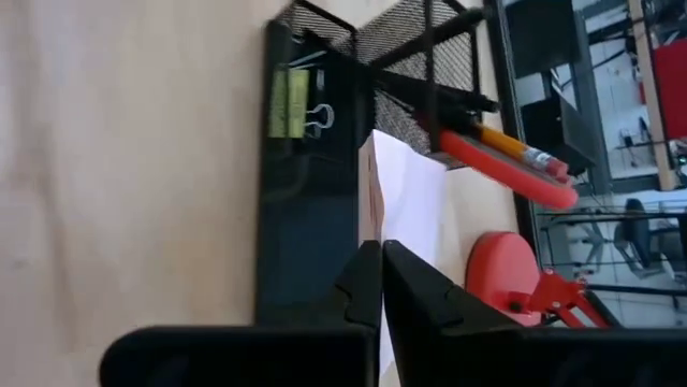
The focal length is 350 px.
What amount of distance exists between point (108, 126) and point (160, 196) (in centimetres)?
4.2

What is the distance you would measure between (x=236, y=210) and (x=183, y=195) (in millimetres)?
34

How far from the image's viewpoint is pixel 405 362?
0.252 feet

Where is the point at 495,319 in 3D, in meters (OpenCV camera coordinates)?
(0.026, 0.021, 0.058)

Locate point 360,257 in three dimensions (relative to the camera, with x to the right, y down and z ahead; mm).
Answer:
(4, 16, 90)

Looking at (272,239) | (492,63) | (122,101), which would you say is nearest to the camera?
(122,101)

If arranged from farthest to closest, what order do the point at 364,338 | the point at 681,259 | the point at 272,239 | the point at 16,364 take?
the point at 681,259 > the point at 272,239 > the point at 16,364 > the point at 364,338

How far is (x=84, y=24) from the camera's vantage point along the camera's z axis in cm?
16.8

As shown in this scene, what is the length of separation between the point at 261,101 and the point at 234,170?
5.3 cm

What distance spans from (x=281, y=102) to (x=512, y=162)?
15.3 cm

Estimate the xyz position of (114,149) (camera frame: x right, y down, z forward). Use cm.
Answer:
(-11.6, -2.3, 17.3)

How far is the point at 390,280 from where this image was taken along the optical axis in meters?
0.09

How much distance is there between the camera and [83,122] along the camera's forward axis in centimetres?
16.5

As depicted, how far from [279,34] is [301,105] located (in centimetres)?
5.3

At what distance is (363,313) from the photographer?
6.2 cm

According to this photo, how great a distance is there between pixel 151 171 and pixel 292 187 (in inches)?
3.50

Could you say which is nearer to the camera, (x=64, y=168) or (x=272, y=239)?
(x=64, y=168)

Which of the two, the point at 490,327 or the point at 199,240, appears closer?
the point at 490,327

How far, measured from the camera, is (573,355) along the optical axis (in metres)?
0.03

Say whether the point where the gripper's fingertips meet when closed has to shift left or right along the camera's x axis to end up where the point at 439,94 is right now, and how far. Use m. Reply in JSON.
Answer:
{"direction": "right", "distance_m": 0.044}

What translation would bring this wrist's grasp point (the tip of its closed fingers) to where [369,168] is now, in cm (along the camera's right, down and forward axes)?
(-0.1, -2.8, 1.9)

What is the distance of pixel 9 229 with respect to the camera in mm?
144

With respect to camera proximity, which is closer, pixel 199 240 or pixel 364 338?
pixel 364 338

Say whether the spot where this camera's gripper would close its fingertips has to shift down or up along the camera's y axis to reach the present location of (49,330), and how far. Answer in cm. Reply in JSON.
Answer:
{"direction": "down", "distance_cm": 4.1}

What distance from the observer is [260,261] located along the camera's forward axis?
224 millimetres

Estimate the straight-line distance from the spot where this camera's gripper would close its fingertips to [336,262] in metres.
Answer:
0.16

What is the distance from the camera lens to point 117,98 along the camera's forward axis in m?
0.18
